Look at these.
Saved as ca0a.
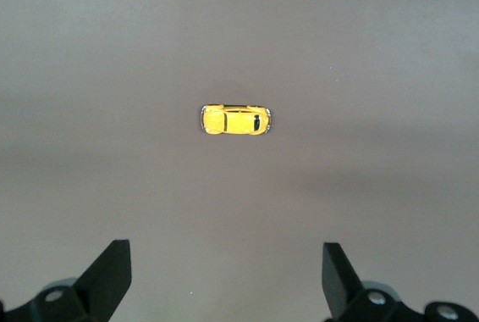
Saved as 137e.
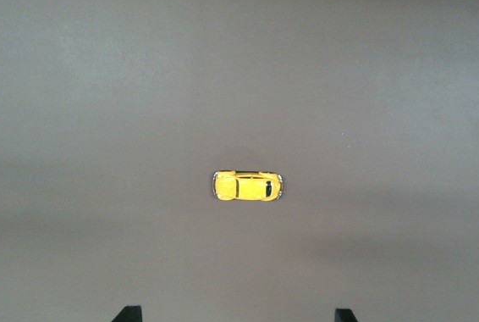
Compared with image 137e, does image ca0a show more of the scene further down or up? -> down
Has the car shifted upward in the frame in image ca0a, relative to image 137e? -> yes
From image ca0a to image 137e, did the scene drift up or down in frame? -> down
